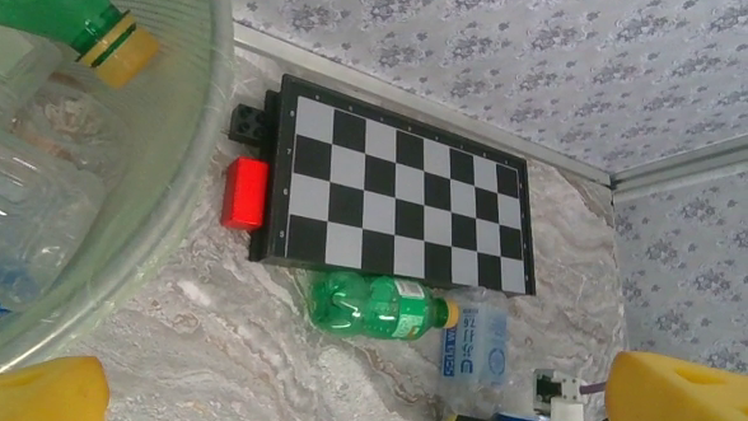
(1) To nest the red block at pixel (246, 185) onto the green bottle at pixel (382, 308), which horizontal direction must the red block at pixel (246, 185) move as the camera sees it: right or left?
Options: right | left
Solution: right
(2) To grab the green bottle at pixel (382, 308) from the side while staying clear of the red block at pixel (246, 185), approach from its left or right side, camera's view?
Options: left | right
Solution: right
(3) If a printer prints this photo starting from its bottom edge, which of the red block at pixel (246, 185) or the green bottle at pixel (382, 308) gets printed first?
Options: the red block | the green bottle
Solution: the green bottle
